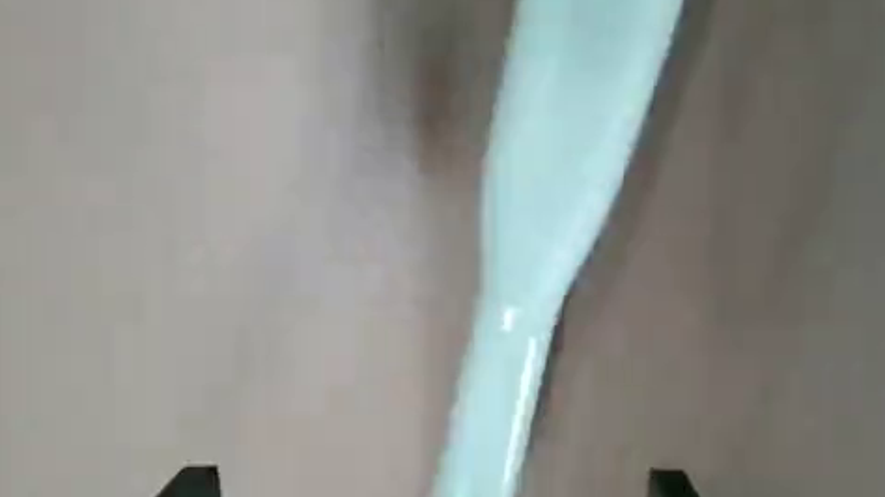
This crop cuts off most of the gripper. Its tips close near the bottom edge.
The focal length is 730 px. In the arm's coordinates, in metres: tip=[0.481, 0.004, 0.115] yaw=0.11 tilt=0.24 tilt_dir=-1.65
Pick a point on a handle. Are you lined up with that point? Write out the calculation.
Handle: pixel (514, 348)
Going straight down, the gripper lands at: (463, 335)
Offset right in the picture ~ 0.016 m
Offset up in the picture ~ 0.000 m
Picture right, in the arm's axes = (cos(yaw), sin(yaw)) = (cos(0.11), sin(0.11)) = (0.994, 0.110)
Picture up, in the arm's axes = (-sin(yaw), cos(yaw)) = (-0.110, 0.994)
Move = offset right * picture right + offset up * picture up = 0.016 * (0.994, 0.110) + 0.000 * (-0.110, 0.994) = (0.016, 0.002) m
New position = tip + move = (0.481, 0.004) + (0.016, 0.002) = (0.497, 0.006) m
Length of the move = sqrt(0.016**2 + 0.002**2) = 0.016 m
Lined up (within 0.02 m)? 0.016 < 0.02, so yes
